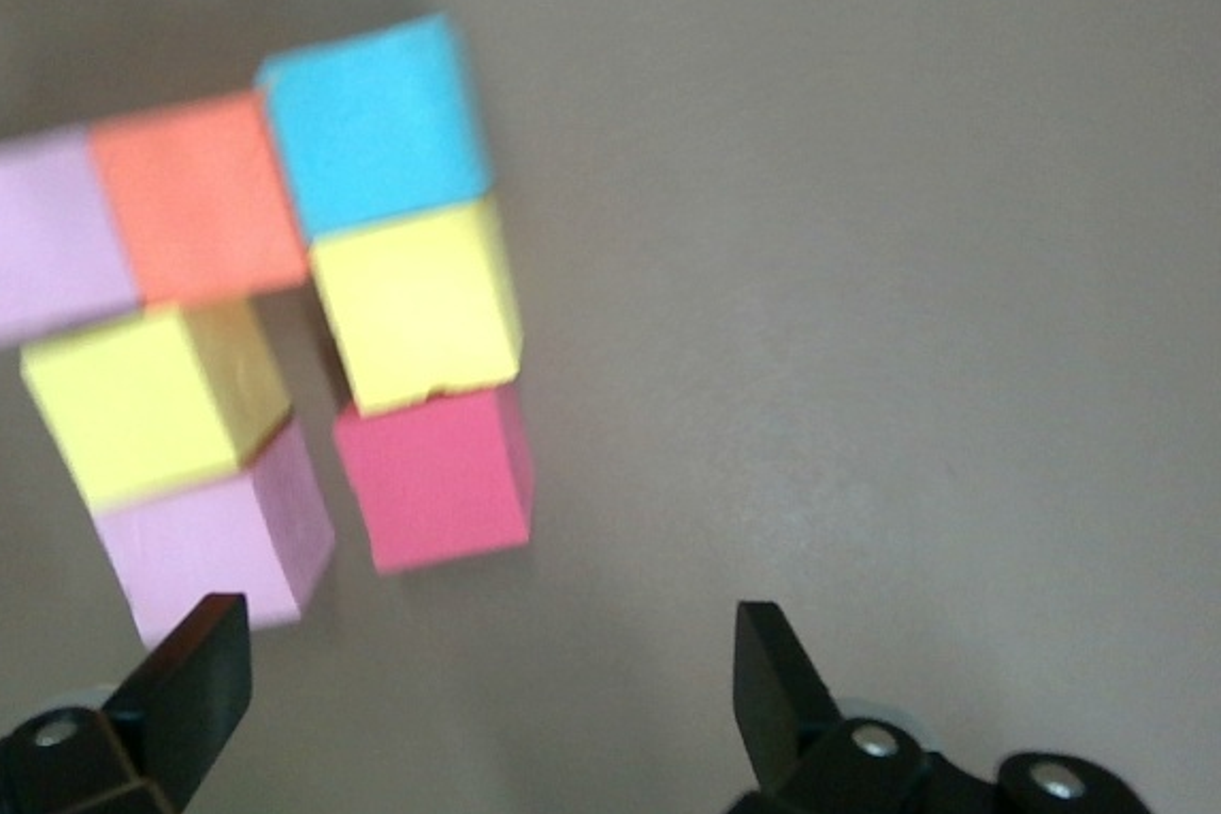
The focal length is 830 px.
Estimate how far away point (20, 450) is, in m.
0.356
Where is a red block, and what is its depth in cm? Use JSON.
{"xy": [440, 478], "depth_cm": 29.8}
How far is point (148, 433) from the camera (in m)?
0.290
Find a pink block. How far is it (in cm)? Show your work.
Pixel: (216, 542)
Endpoints: (201, 488), (260, 628)
Size in pixels = sqrt((260 - 201)**2 + (628 - 488)**2) = 152 px
Real size ~ 5.9 cm
Depth = focal length * real size / size in pixels = 830 * 5.9 / 152 = 32.2 cm
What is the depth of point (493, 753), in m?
0.394
